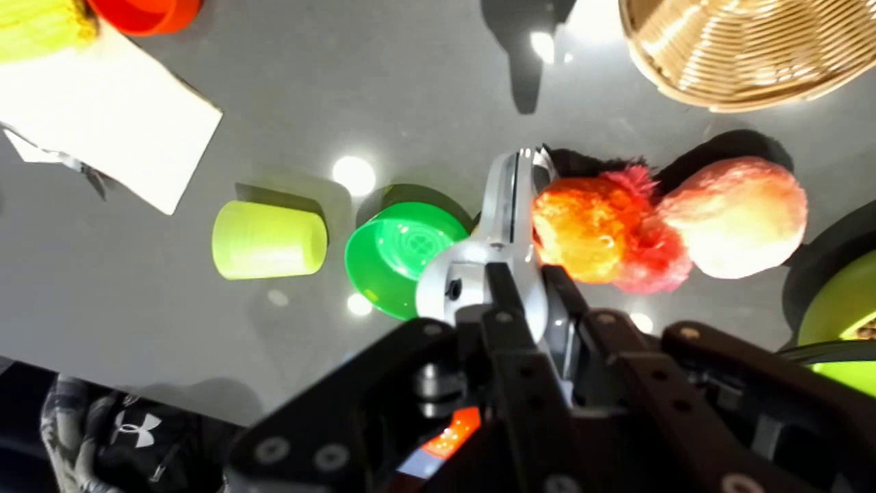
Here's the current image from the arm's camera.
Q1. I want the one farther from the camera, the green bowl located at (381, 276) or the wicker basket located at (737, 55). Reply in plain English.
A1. The green bowl is further.

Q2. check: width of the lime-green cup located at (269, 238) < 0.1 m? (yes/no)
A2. yes

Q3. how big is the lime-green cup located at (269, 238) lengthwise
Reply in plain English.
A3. About 0.100 m.

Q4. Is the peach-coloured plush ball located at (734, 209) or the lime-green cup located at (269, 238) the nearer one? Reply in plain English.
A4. Looks like the peach-coloured plush ball.

